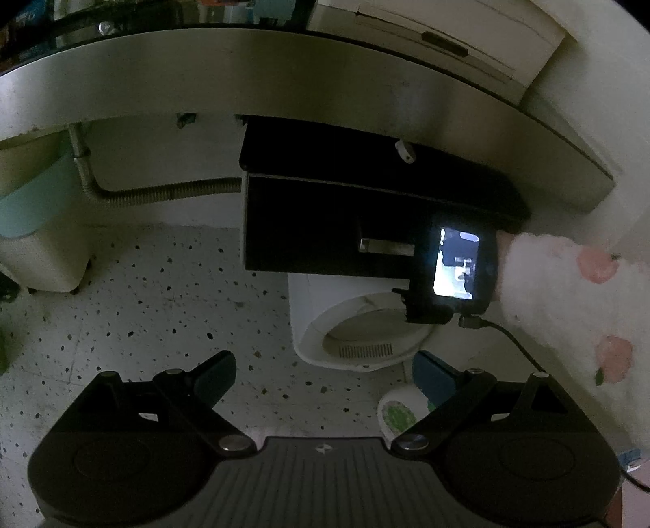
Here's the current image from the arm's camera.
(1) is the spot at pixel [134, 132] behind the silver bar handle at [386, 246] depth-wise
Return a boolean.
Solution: True
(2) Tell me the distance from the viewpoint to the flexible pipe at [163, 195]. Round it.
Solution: Around 57 cm
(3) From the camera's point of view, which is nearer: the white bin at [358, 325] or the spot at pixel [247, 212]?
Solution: The spot at pixel [247, 212]
